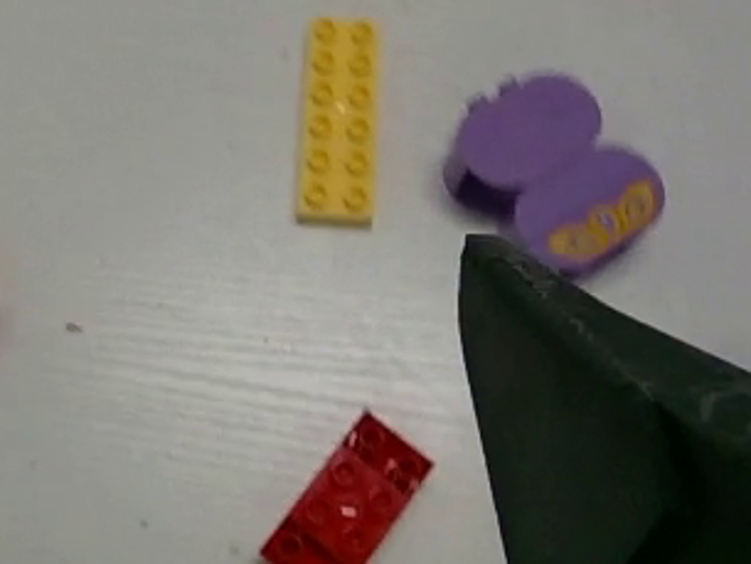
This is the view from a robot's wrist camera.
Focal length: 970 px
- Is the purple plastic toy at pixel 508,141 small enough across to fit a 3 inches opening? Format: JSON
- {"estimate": true}
